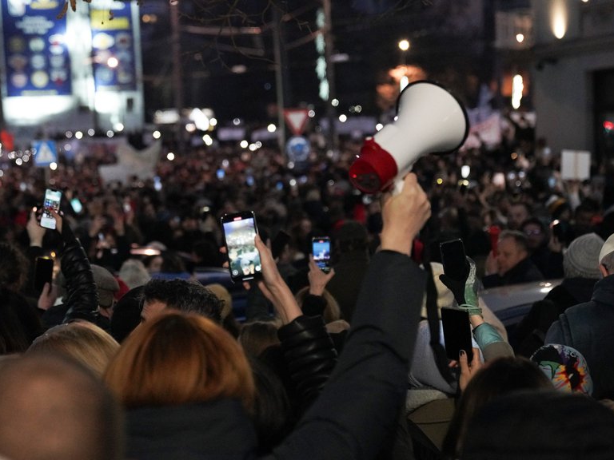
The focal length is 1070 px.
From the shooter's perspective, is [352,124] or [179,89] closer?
[179,89]

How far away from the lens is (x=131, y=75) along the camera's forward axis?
2211 inches

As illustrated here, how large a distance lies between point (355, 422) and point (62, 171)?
3988 cm

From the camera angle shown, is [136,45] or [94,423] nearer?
[94,423]

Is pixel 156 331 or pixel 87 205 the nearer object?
pixel 156 331

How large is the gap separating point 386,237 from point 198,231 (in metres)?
11.9

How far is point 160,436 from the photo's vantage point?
2447 mm

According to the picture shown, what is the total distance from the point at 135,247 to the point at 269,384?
9.56 m

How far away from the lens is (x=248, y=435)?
254 centimetres

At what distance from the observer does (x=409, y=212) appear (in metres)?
2.57

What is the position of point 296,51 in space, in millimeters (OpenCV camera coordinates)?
(-641, -10621, 63604)

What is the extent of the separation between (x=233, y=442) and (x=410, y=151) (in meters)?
0.82

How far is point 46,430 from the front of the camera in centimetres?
178

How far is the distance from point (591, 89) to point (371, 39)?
28444 millimetres

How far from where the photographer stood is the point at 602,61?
2599cm

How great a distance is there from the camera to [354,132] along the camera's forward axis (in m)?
60.2

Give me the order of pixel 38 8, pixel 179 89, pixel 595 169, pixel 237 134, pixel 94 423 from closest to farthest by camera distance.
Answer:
pixel 94 423
pixel 595 169
pixel 179 89
pixel 38 8
pixel 237 134

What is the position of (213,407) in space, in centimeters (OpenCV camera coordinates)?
(-22, 41, 249)

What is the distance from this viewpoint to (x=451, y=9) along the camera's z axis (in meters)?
47.2

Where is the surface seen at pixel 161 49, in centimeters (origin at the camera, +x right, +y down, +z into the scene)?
(-1076, -1335, 7899)

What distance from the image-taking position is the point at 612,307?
455 centimetres

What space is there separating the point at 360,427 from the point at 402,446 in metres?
0.76

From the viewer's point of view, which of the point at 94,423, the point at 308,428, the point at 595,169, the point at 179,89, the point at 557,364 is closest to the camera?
the point at 94,423
